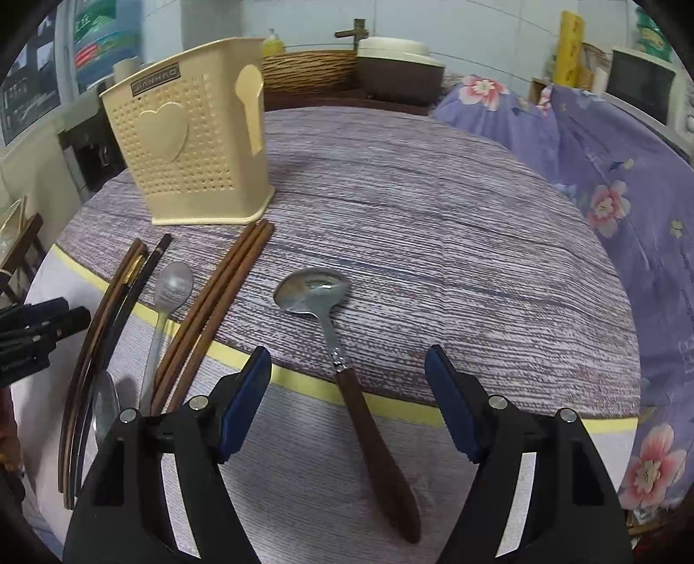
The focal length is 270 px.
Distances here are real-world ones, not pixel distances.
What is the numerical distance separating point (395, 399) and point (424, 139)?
0.376 metres

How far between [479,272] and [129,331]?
26.2cm

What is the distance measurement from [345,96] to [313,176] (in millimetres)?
522

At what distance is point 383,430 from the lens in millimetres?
114

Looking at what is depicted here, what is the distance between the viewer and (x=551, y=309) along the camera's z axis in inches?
5.99

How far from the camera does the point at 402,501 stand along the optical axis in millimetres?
88

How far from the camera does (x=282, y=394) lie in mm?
125

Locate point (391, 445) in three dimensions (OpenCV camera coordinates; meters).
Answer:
(0.021, 0.079, 0.108)

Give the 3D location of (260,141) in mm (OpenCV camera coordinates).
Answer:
(-74, -117, 195)

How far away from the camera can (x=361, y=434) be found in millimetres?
111

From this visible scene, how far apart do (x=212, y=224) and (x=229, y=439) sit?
0.204 metres

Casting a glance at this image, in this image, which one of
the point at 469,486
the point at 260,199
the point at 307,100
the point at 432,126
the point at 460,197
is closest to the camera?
the point at 469,486

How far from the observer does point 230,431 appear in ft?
0.206

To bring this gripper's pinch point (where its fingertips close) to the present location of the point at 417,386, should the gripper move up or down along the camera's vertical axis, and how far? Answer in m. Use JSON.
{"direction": "down", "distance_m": 0.019}

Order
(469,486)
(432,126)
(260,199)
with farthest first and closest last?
(432,126)
(260,199)
(469,486)

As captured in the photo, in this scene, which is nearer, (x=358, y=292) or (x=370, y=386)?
(x=370, y=386)

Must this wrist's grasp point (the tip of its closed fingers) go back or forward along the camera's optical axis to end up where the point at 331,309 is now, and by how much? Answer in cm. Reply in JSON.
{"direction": "forward", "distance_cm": 3.1}

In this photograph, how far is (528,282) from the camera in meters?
0.171

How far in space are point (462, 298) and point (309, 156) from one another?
251 mm

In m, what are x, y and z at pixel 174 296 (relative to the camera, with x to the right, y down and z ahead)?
(-0.117, 0.011, 0.152)

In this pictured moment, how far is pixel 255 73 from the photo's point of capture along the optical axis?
0.497 ft

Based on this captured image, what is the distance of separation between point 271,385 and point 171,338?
77 millimetres

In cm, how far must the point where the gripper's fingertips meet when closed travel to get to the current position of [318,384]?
2.4

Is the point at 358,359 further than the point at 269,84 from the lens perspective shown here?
No

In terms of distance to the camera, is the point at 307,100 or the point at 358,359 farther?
the point at 307,100

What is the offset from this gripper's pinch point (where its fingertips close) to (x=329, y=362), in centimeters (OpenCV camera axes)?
(-1.1, 0.8, 0.9)

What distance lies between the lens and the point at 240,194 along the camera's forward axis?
0.196 metres
